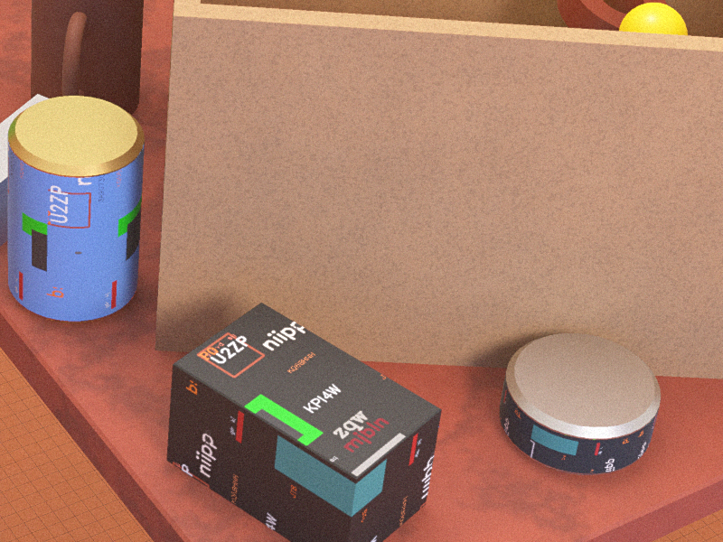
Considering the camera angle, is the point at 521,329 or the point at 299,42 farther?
the point at 521,329

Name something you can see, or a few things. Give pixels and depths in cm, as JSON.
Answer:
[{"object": "box", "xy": [300, 432], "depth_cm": 105.3}, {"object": "can", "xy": [74, 208], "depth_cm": 115.0}]

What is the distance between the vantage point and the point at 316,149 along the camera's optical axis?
3.652 feet

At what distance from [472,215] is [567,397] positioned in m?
0.110

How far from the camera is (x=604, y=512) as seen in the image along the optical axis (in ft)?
3.709

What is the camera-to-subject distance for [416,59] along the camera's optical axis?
3.545 ft

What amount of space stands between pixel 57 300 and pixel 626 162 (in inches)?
12.78

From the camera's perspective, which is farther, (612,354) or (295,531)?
(612,354)

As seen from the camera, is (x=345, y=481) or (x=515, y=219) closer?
(x=345, y=481)

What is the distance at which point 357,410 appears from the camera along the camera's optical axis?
1070mm

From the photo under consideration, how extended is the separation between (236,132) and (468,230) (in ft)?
0.460

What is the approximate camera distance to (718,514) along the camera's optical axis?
7.455 ft

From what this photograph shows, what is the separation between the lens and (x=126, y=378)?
1174mm

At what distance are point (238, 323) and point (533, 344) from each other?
0.566ft

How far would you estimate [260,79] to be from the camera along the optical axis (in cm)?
108.4

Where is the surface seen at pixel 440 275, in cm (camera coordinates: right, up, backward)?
(4.3, -0.2, -116.9)

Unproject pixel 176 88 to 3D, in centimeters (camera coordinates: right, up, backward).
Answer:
(-9.4, 9.3, -108.5)

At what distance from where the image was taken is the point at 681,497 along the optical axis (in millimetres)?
1148
